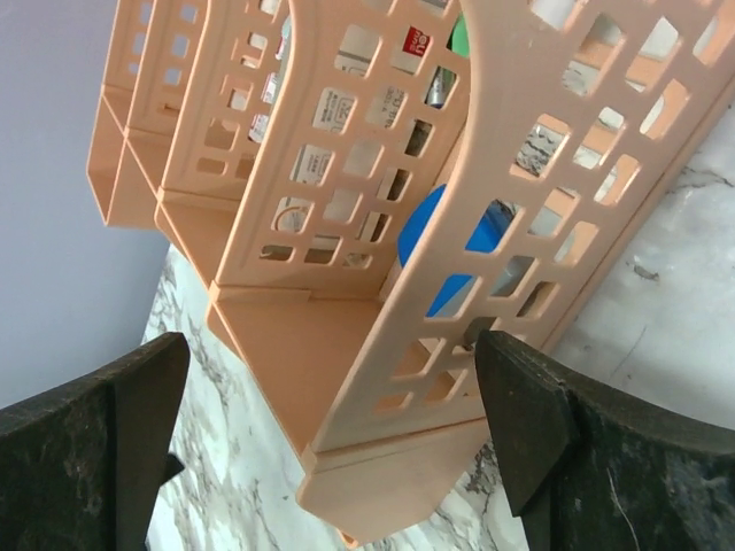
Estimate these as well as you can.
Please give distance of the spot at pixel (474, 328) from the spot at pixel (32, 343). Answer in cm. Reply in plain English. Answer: Around 52.5 cm.
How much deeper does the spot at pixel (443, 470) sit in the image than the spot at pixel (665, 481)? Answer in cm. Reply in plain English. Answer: By about 12.3 cm.
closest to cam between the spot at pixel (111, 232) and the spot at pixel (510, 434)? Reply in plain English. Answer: the spot at pixel (510, 434)
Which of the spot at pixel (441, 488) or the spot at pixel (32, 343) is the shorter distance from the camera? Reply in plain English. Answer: the spot at pixel (441, 488)
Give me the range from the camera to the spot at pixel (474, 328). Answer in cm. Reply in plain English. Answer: It's about 13.9 cm away.
